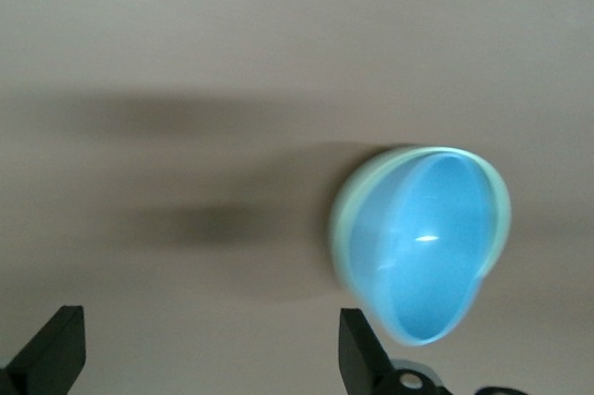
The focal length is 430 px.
Tell the distance of the fingers tips to the blue bowl at 421,216.
=> 0.233 m
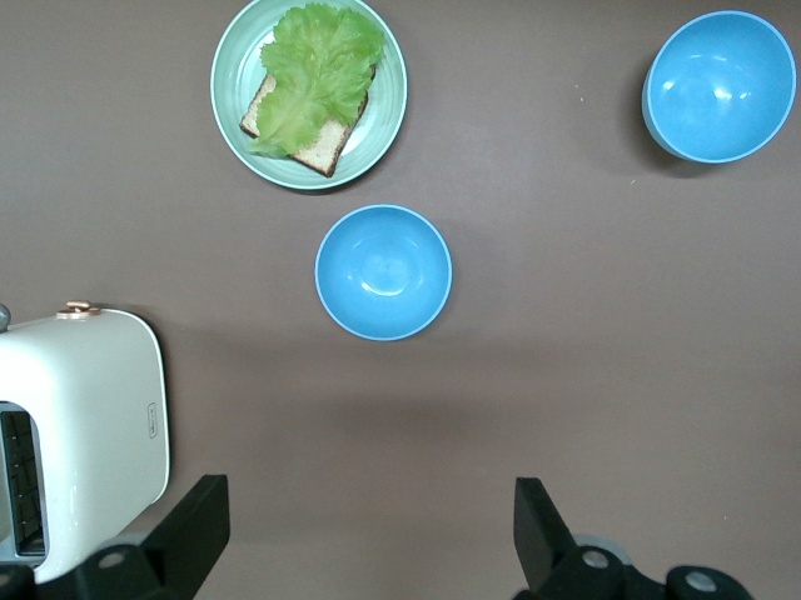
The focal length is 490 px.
Tell the distance of the fingers tips to the blue bowl at 382,269.
=> 0.369 m
